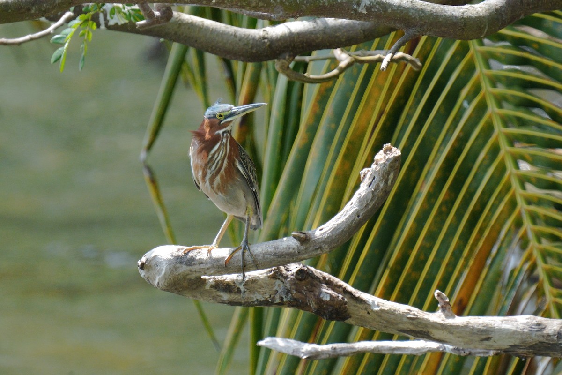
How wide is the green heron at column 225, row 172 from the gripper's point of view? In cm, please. The green heron at column 225, row 172 is approximately 11.3 centimetres in width.
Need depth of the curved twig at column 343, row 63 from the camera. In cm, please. The range from the camera to the curved twig at column 343, row 63 is 148.1 centimetres.
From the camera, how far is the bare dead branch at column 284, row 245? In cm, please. Seen from the camera, the bare dead branch at column 284, row 245 lies at a depth of 130.1 centimetres.
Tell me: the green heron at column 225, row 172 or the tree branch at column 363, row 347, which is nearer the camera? The nearer to the camera, of the green heron at column 225, row 172 and the tree branch at column 363, row 347, is the tree branch.
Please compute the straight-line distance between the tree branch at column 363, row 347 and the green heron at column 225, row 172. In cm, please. A straight line from the tree branch at column 363, row 347 to the green heron at column 225, row 172 would be 46.8 centimetres long.
